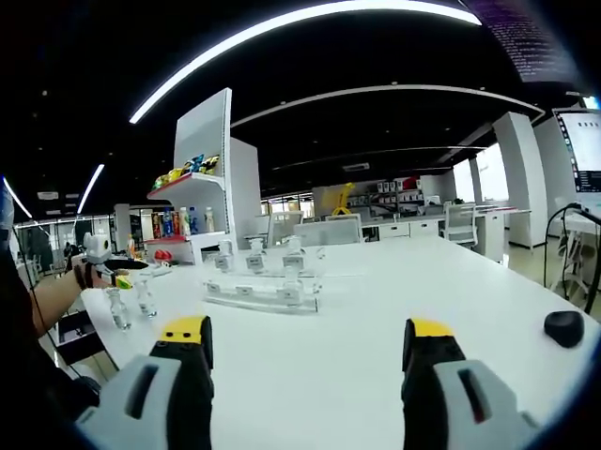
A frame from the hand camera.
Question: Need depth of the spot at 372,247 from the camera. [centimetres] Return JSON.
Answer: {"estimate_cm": 103.3}

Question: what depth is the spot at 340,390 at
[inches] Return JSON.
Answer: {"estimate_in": 6.6}

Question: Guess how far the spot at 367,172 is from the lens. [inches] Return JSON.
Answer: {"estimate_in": 234.7}

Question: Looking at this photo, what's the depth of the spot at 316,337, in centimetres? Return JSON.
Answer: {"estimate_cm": 29.2}

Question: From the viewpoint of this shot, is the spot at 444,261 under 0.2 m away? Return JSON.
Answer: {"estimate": false}

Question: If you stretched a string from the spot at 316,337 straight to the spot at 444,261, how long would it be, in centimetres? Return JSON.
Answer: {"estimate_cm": 53.9}

